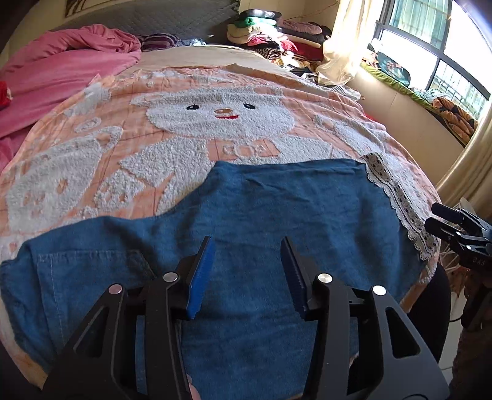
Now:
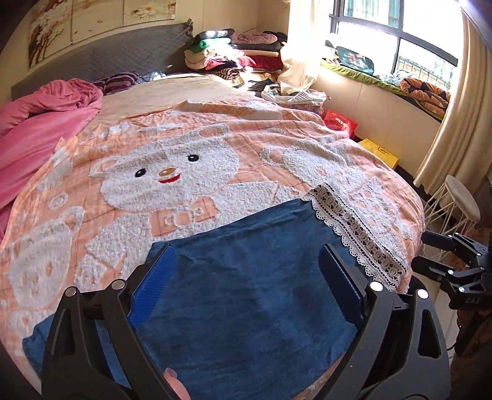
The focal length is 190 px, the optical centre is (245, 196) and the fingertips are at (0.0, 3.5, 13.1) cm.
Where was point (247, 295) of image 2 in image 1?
[319, 229]
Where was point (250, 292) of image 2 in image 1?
[322, 227]
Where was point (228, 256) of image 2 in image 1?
[299, 188]
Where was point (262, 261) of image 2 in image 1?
[330, 201]
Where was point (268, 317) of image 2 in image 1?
[338, 257]
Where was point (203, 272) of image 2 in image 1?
[274, 199]
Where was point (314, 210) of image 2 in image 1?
[366, 173]
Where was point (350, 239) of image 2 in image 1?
[396, 203]
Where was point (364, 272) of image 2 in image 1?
[407, 235]
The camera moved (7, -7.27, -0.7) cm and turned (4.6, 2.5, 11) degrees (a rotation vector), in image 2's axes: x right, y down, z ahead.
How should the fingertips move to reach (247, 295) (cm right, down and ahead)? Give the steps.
In image 1: (319, 229)
Lens distortion: too large to triangulate
Estimated depth ≈ 18.4 cm
Right of the camera ≈ 0.2 cm
Down from the camera ≈ 10.6 cm
From the fingertips = (right, down, depth) - fingertips = (0.2, 10.6, 18.4) - (0.0, 3.5, 13.1) = (0.2, 7.1, 5.3) cm
Between the fingers? no
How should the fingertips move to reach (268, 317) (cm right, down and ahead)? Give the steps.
In image 1: (338, 257)
Lens distortion: too large to triangulate
Estimated depth ≈ 17.1 cm
Right of the camera ≈ 2.5 cm
Down from the camera ≈ 12.9 cm
From the fingertips = (right, down, depth) - fingertips = (2.5, 12.9, 17.1) - (0.0, 3.5, 13.1) = (2.5, 9.4, 4.0) cm
Between the fingers? no
